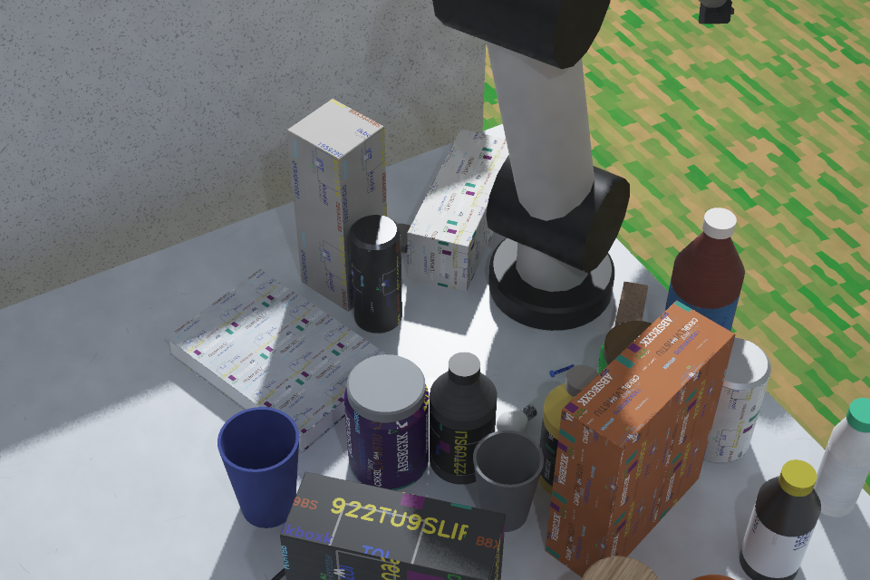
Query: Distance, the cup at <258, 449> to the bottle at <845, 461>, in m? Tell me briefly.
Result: ~0.55m
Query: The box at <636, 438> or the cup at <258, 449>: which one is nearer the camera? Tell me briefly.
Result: The box is the nearer one.
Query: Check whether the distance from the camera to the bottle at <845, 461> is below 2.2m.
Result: yes
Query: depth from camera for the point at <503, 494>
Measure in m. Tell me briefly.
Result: 1.17m or so.
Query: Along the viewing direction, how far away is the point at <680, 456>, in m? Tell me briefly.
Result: Maybe 1.18m.
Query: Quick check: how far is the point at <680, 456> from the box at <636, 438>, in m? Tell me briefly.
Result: It's about 0.15m.
